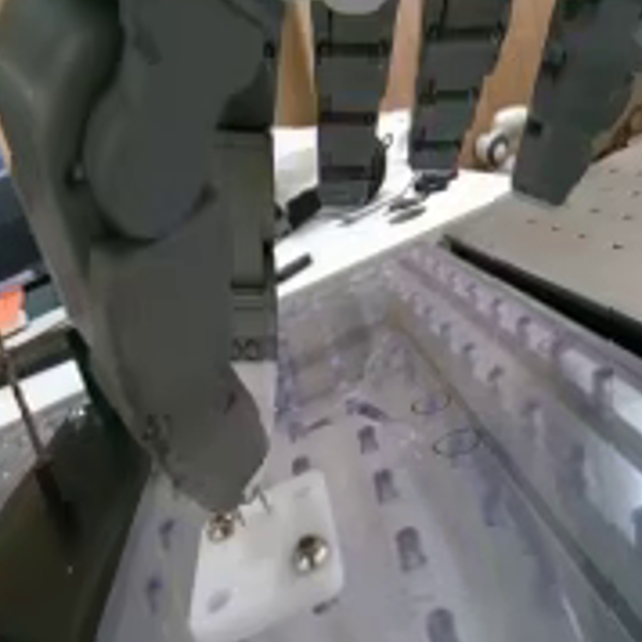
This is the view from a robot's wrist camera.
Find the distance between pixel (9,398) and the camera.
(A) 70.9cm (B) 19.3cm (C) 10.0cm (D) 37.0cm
(A) 70.9cm
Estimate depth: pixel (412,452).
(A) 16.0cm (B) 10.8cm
(A) 16.0cm
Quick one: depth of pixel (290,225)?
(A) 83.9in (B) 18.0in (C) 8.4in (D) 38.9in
(D) 38.9in
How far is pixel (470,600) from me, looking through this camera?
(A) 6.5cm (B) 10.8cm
(B) 10.8cm
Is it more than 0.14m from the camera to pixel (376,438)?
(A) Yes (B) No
(A) Yes
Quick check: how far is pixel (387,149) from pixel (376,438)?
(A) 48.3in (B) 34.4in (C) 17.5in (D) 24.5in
(B) 34.4in
